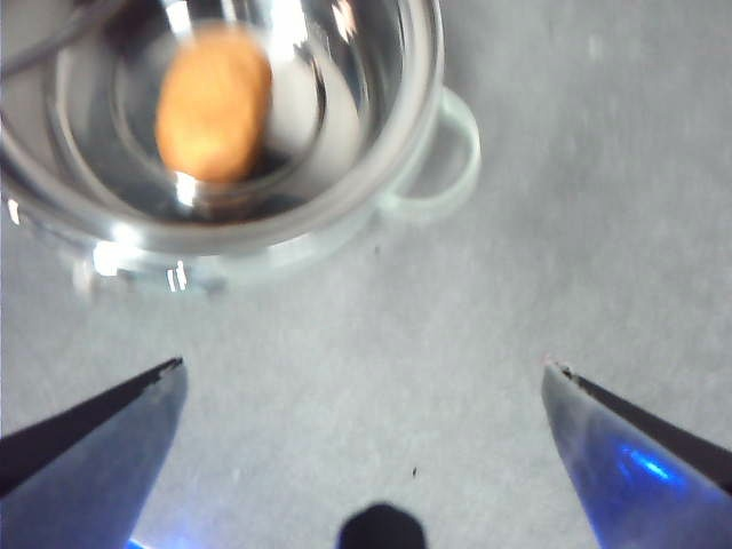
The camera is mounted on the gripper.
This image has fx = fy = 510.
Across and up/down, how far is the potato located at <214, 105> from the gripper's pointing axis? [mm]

left 91 mm; up 55 mm

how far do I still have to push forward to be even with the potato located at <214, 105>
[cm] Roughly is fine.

around 19 cm

